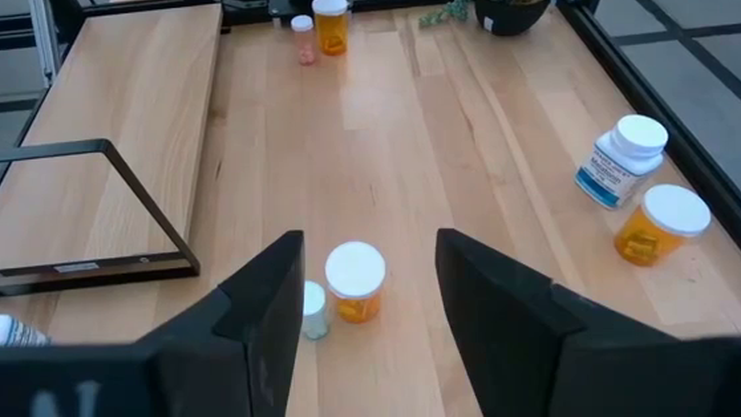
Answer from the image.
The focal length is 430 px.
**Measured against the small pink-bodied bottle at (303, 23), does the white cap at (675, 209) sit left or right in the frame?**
Right

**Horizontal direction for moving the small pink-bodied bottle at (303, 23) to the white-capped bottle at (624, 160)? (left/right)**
Right

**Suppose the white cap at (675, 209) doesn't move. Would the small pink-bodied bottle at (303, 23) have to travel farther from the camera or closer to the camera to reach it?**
Closer

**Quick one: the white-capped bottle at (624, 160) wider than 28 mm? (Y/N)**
Y

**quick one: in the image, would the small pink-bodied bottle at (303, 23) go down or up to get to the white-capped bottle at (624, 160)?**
Down

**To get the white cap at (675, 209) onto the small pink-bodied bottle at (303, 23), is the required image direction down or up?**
Up

